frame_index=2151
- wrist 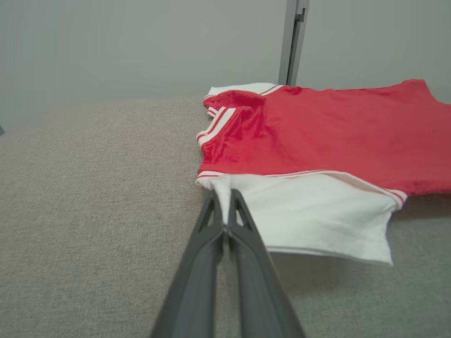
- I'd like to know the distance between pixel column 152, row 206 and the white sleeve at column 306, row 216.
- They're about 137 millimetres apart.
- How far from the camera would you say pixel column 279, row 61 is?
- It's roughly 731 millimetres from the lens.
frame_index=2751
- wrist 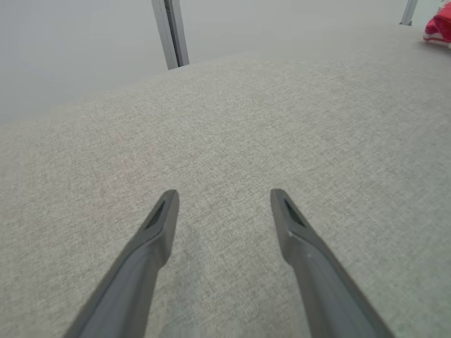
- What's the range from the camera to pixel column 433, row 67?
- Looks like 265 millimetres.
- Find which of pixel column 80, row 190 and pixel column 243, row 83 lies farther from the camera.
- Pixel column 243, row 83 is farther.
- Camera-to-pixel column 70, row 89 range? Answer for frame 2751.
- Roughly 523 millimetres from the viewpoint.
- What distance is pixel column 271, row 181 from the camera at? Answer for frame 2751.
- The depth is 143 millimetres.
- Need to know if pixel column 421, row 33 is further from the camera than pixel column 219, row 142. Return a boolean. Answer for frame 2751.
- True
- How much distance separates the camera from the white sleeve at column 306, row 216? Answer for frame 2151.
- It's 141 millimetres away.
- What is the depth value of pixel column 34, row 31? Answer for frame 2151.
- The depth is 616 millimetres.
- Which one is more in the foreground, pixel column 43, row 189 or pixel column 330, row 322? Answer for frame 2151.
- Closer: pixel column 330, row 322
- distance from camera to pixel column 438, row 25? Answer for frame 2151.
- Its depth is about 703 millimetres.
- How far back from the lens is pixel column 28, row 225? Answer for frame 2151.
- Pixel column 28, row 225 sits about 201 millimetres away.
